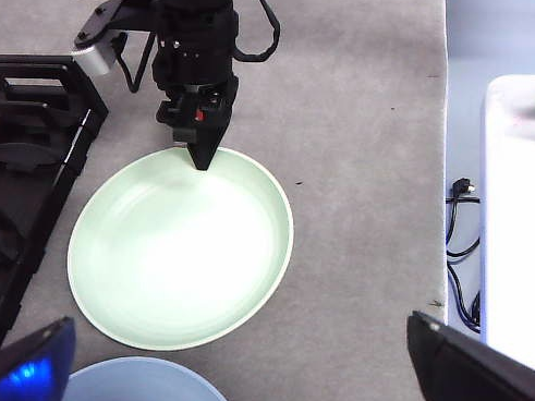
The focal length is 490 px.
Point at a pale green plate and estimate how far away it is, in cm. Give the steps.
Position in the image: (180, 252)
Edges: (69, 248), (291, 248)
Span in pixels = 291 - 69 = 222 px
Physical span ≈ 19.9 cm
Distance = focal length × physical span / span in pixels = 490 × 19.9 / 222 = 43.9 cm
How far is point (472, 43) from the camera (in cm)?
145.7
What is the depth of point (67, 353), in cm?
10.4
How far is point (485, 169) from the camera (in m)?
0.445
